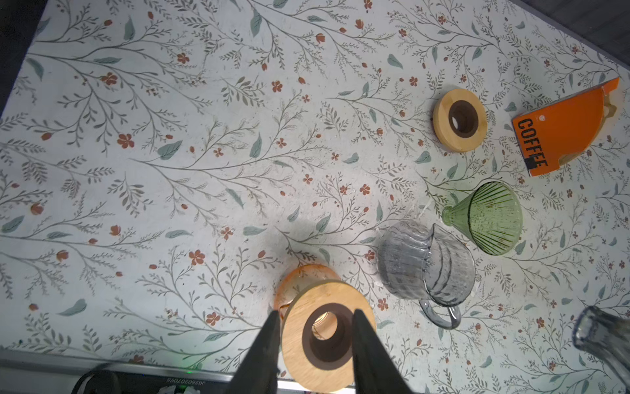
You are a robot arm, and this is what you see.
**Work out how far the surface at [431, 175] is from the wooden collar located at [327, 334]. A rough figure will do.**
roughly 291 millimetres

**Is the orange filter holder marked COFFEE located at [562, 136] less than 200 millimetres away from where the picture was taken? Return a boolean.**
false

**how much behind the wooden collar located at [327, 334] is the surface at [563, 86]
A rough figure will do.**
roughly 223 millimetres

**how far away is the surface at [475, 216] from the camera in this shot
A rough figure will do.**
roughly 365 millimetres

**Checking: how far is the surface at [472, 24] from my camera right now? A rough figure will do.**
roughly 420 millimetres

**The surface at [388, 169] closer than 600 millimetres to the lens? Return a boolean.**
true

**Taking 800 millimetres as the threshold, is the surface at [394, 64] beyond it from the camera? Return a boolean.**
false

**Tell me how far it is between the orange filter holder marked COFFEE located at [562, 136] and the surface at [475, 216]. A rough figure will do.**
roughly 194 millimetres

